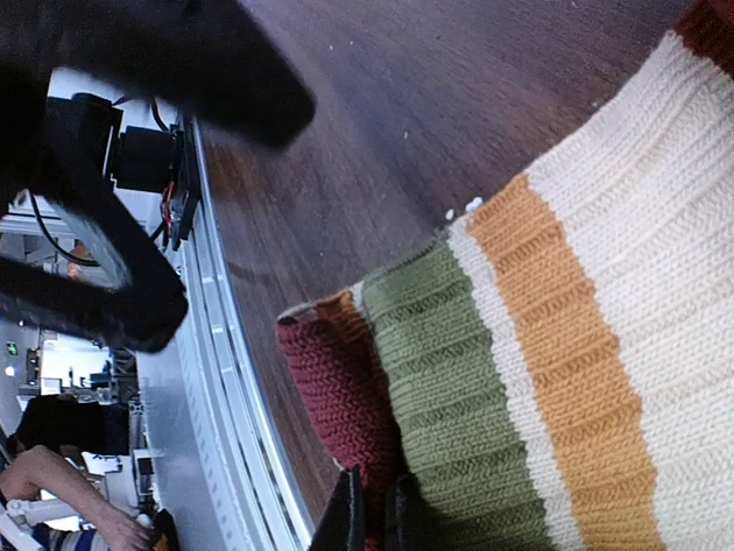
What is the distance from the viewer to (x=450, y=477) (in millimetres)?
72

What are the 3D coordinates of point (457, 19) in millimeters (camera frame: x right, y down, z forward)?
(24, -67, 87)

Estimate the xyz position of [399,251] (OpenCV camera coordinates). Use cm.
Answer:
(0.8, -0.6, 10.1)

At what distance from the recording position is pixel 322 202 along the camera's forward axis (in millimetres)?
134

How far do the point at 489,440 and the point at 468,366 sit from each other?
0.015 m

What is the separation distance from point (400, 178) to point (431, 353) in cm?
4.7

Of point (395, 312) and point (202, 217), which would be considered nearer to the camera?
point (395, 312)

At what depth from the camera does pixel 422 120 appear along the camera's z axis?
97 millimetres

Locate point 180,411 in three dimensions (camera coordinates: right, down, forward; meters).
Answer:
(-0.165, 0.120, 0.308)

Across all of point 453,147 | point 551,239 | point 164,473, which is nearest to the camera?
point 551,239

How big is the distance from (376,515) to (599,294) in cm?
6.5

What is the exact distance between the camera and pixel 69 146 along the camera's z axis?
0.074m

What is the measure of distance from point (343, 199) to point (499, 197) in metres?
0.059

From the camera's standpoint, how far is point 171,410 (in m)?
0.346

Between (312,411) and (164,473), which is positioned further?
(164,473)

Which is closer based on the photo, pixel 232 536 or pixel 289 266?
pixel 289 266

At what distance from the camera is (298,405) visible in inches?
5.52

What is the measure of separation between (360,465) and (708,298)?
0.245 feet

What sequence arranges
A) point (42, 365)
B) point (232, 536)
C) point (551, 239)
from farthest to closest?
point (42, 365)
point (232, 536)
point (551, 239)

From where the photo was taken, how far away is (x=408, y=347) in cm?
8.4

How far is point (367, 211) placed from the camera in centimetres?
11.3

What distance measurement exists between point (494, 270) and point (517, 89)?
0.039 metres

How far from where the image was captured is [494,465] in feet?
0.220
